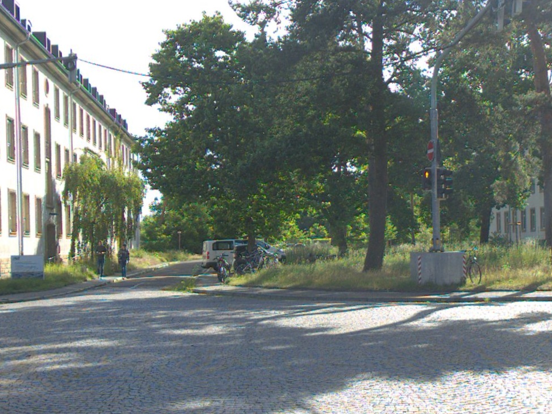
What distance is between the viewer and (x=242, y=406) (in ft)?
27.8

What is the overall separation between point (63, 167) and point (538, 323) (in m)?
46.9

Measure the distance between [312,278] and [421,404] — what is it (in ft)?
70.3

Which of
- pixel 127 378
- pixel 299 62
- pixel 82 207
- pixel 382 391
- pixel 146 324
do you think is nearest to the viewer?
pixel 382 391

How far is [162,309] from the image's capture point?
21584mm

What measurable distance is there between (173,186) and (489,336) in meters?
32.2

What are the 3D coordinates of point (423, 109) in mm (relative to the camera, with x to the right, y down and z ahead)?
(5256, -3302, 32190)

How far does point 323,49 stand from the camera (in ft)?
101

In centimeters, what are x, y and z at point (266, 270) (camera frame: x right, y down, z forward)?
(-37, 231, 3437)

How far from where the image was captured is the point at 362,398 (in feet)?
28.7

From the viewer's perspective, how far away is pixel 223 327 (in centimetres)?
1673

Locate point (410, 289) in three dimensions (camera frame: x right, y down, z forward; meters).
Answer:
(3.94, 2.30, 26.37)

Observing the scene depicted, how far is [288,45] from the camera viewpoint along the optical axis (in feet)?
101

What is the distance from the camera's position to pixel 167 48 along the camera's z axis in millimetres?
47890

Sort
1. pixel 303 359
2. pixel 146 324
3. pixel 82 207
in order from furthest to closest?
pixel 82 207 > pixel 146 324 > pixel 303 359

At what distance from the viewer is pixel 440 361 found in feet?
37.5

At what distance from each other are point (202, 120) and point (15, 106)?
32.7 ft

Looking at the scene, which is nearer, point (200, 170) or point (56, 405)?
point (56, 405)

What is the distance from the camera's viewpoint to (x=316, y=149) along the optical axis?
33.2m

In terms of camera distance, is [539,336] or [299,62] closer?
[539,336]

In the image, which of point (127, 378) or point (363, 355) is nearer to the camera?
point (127, 378)

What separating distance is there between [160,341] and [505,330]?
5684 mm

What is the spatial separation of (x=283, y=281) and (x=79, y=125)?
38.4 metres
